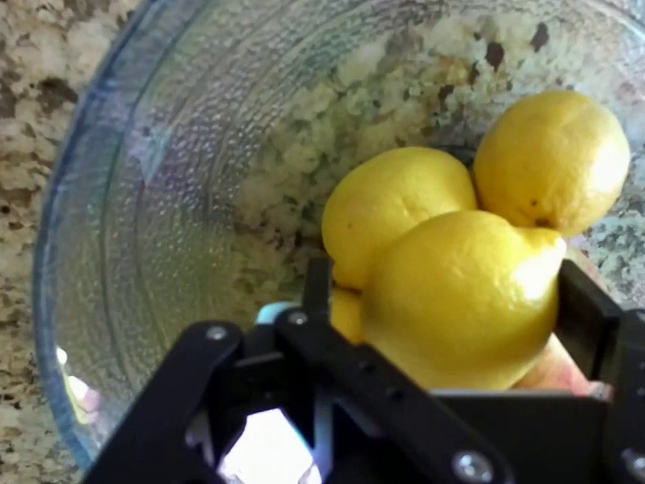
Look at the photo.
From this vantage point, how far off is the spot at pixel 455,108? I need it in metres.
Roughly 0.223 m from the viewpoint.
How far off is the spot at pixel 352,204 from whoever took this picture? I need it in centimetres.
Approximately 19.1 cm.
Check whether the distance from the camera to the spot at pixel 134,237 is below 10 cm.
no
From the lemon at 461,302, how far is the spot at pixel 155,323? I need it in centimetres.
Roughly 10.8 cm.
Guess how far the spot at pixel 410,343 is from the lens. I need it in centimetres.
It's about 15.5 cm away.
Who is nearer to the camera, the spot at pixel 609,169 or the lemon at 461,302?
I'd say the lemon at 461,302.
